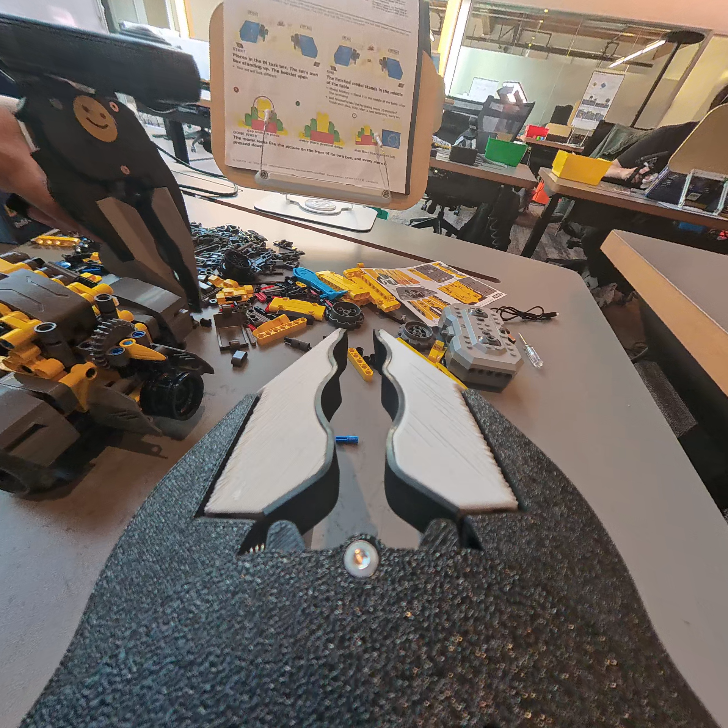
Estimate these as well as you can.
Of the point at <545, 133> and the point at <603, 453>, the one in front from the camera's view is the point at <603, 453>.
Looking at the point at <490, 161> and the point at <593, 216>, what sits nearer the lens is the point at <593, 216>.
The picture puts the point at <452, 300> at a depth of 1.3 feet.
The range from the camera to the point at <469, 251> is 1.9 feet.
The depth of the point at <704, 191> is 4.4 feet.
